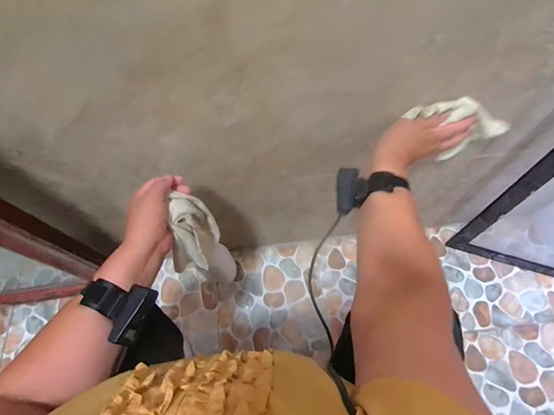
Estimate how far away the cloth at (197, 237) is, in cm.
53.5
